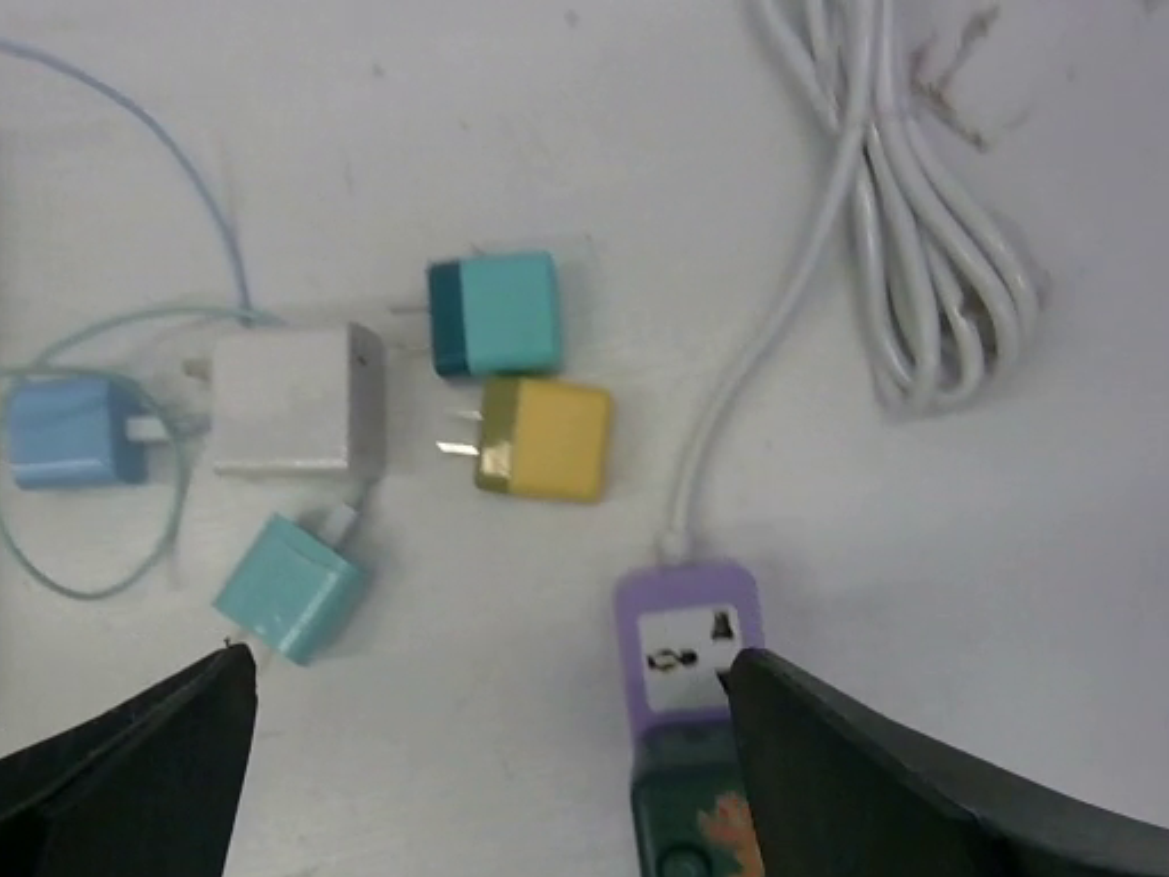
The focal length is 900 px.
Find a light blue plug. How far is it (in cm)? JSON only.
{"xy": [291, 594], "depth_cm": 32.6}
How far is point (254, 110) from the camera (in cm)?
35.0
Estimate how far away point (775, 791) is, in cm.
12.7
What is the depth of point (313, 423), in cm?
32.0
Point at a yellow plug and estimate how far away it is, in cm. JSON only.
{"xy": [539, 446], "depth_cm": 31.3}
